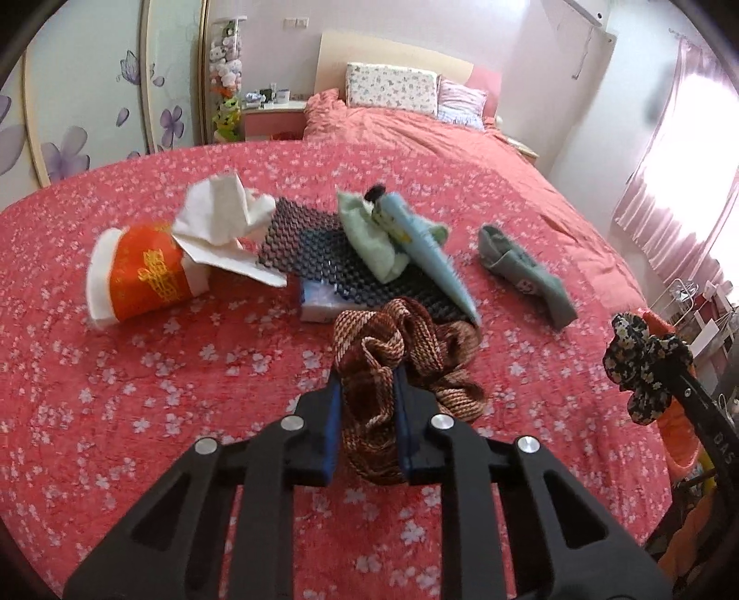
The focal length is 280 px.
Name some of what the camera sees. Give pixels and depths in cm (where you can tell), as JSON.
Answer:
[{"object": "light green cloth", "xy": [370, 236], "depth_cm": 17.5}, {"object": "grey-green sock", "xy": [522, 273], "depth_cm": 20.5}, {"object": "orange paper cup", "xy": [139, 273], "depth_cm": 12.7}, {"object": "crumpled white tissue", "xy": [222, 226], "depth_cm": 14.6}, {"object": "black mesh mat", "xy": [314, 240]}, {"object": "brown striped scrunchie", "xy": [397, 342], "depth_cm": 11.5}]

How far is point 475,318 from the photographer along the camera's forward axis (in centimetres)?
15.7

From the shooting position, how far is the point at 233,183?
14.5 cm

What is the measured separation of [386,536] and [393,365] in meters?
0.087

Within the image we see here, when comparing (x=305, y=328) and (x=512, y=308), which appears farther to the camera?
(x=512, y=308)

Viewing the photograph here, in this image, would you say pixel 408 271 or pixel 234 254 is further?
pixel 408 271

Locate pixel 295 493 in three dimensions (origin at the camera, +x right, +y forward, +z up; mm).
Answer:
(-34, 109, -90)

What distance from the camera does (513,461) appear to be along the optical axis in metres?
0.060

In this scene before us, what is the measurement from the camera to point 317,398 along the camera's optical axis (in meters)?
0.089

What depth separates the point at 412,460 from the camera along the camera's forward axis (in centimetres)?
6.5

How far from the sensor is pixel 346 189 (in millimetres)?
292

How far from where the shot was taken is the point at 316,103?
1.382 m

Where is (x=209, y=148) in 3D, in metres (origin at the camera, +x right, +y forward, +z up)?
(-0.236, 0.330, 0.229)

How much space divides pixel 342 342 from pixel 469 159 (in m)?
1.432

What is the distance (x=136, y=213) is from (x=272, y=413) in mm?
263

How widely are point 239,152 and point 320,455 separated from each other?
0.395 m

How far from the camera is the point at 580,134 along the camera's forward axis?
6.159ft

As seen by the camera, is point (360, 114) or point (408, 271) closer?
point (408, 271)
